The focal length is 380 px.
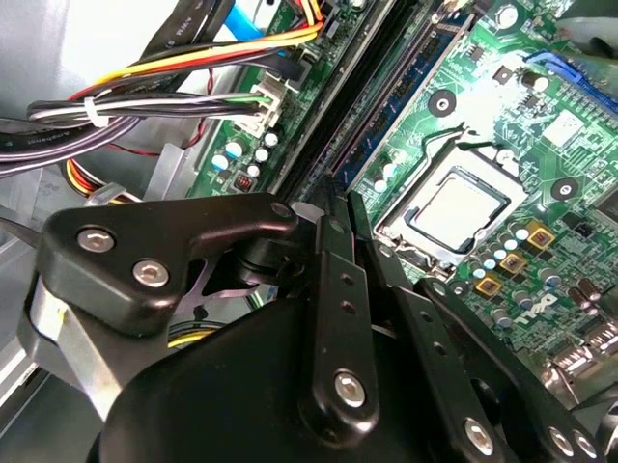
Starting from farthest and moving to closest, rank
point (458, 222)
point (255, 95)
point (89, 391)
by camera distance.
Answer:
point (458, 222) > point (255, 95) > point (89, 391)

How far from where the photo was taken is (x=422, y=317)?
94 mm

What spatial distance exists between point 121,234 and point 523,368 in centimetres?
10.5

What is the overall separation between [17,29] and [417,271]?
0.236m

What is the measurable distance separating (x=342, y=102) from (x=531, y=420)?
13.2 centimetres

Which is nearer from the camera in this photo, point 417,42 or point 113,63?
point 417,42

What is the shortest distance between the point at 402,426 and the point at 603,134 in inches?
6.64

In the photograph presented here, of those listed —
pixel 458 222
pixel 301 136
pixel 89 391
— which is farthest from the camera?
pixel 458 222

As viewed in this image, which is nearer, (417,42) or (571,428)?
(571,428)

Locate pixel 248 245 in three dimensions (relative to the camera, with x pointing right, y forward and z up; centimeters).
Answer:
(-1.7, 11.1, -0.5)

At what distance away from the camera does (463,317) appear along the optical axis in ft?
0.372

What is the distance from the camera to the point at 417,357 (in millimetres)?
82

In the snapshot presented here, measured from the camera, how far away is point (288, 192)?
0.619 ft

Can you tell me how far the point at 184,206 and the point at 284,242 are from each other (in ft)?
0.102

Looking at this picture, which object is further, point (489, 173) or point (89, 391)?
point (489, 173)

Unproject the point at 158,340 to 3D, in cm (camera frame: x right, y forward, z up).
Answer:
(-2.9, 7.5, -2.2)

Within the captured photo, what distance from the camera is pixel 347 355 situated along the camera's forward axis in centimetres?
7.2

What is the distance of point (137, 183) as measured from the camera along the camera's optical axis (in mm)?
214

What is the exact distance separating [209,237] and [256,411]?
44 millimetres

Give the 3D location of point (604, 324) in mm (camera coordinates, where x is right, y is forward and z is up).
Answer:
(169, 215, -55)

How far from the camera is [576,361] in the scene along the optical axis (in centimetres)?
22.8

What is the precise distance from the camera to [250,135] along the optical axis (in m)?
0.177

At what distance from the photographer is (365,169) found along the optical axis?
0.182 metres
